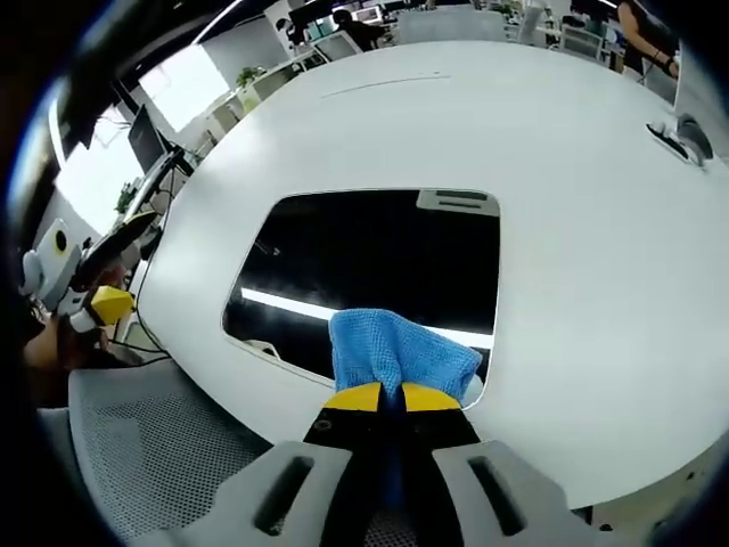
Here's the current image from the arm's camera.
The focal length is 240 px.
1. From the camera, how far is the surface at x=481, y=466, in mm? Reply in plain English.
The estimated depth of the surface at x=481, y=466 from the camera is 48 millimeters.
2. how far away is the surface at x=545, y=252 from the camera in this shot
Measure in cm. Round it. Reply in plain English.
The surface at x=545, y=252 has a depth from the camera of 14 centimeters.
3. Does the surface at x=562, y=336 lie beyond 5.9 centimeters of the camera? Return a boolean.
True
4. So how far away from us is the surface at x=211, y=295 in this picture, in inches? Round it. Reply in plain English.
Along the camera's viewing axis, the surface at x=211, y=295 is 9 inches out.
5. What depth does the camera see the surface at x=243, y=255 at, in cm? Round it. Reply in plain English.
Looking through the camera, the surface at x=243, y=255 is about 23 centimeters away.
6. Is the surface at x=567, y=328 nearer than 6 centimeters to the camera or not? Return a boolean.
False
